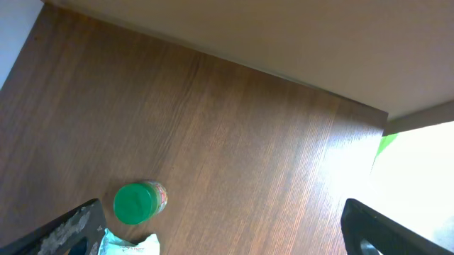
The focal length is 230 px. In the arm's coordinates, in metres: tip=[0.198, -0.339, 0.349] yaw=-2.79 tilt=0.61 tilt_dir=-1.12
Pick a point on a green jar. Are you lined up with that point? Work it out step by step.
Green jar: at (140, 197)
Going straight down, the gripper lands at: (238, 176)
Error right in the picture ≈ -0.158 m
Error up in the picture ≈ -0.031 m
Picture right, in the arm's axes = (cos(yaw), sin(yaw)) = (cos(-2.79), sin(-2.79)) = (-0.939, -0.344)
Picture up, in the arm's axes = (-sin(yaw), cos(yaw)) = (0.344, -0.939)
Move = error right × picture right + error up × picture up = -0.158 × (-0.939, -0.344) + (-0.031) × (0.344, -0.939) = (0.138, 0.083) m
Goal = tip + move = (0.198, -0.339) + (0.138, 0.083) = (0.336, -0.256) m
Distance to move = √(0.138² + 0.083²) = 0.161 m
Lined up (within 0.02 m)? 0.161 ≥ 0.02, so no
